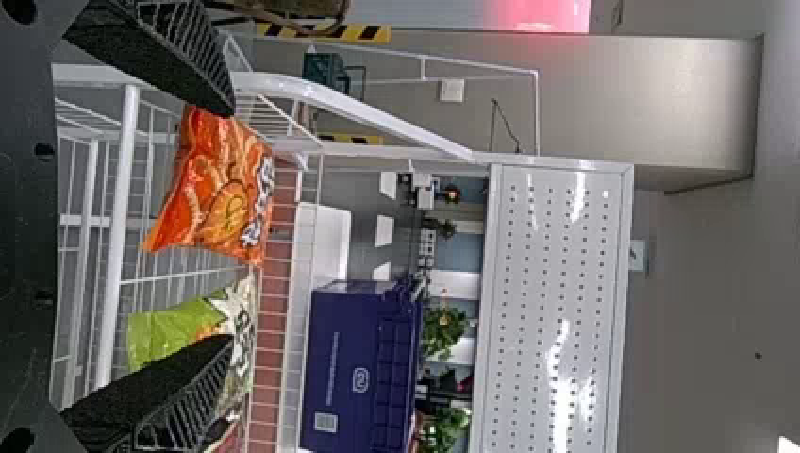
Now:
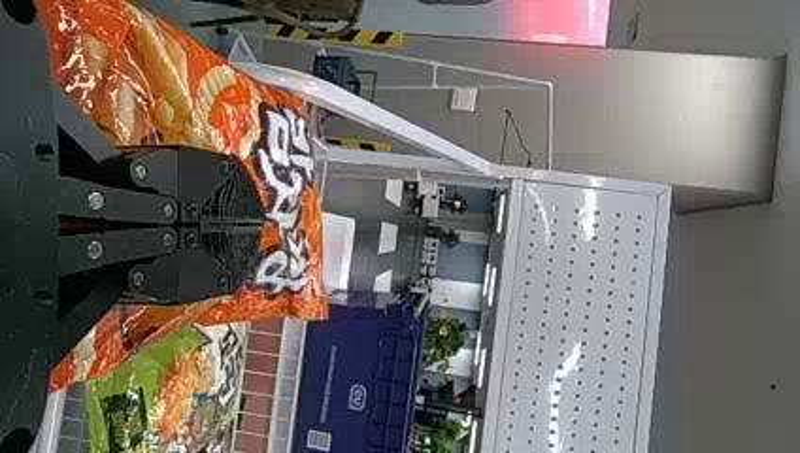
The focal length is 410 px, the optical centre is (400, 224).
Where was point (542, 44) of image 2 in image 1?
[527, 33]
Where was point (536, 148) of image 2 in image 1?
[524, 136]
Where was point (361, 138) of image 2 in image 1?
[353, 133]
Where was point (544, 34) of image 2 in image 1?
[529, 23]
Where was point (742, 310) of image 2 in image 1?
[728, 285]
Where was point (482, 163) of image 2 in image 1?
[463, 150]
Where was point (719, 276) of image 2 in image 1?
[706, 253]
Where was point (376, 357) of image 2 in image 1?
[376, 341]
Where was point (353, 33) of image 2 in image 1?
[341, 29]
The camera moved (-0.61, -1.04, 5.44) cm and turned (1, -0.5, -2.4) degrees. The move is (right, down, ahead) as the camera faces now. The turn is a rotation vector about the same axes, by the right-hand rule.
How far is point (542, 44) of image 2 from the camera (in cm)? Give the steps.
Same point in image 1: (527, 33)
Lens distortion: small
With the camera's turn undone = (527, 33) rotated by (-1, 0.5, 2.4) degrees = (538, 47)
Parallax in x = 538 - 542 = -4 px, too small to triangulate
Estimated depth ≈ 215.9 cm
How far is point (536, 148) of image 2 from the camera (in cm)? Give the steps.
Same point in image 1: (524, 136)
Lens distortion: small
With the camera's turn undone = (524, 136) rotated by (-1, 0.5, 2.4) degrees = (531, 149)
Parallax in x = 531 - 536 = -5 px, too small to triangulate
Estimated depth ≈ 208.4 cm
